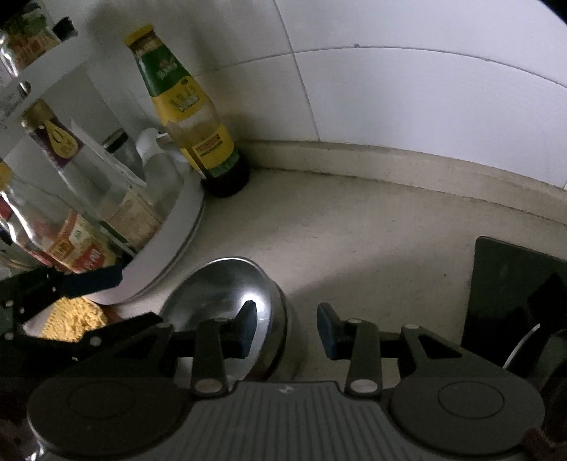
How distant is the surface at (285, 172) from the surface at (435, 255)?
=> 23.2 cm
From where this photo was taken, how far away is the surface at (428, 312)?
=> 20.8 cm
Can you tell how far the surface at (214, 237) is from the camera?
=> 34.2 cm
Where along the depth axis is the surface at (82, 152), counting from the camera?
=> 19.9 cm
Where along the depth axis is the surface at (435, 255), counting from the camera?
=> 23.5 cm
What distance is the surface at (442, 318) from the camera at?
=> 20.0 cm
Please tell me the depth of the surface at (128, 125) as seen from the camera.
=> 44.6 cm
Estimate how far from the lens the surface at (285, 172) is.
=> 37.1 cm
